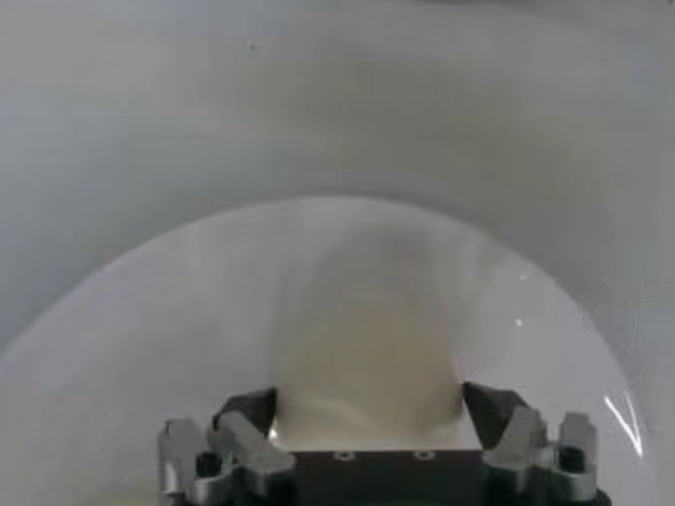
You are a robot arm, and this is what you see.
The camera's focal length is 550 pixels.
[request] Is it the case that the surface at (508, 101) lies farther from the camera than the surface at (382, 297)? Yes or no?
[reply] Yes.
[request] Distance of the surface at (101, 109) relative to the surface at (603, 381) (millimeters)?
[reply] ~243 millimeters.
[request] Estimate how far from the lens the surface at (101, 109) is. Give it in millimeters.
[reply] ~219 millimeters.
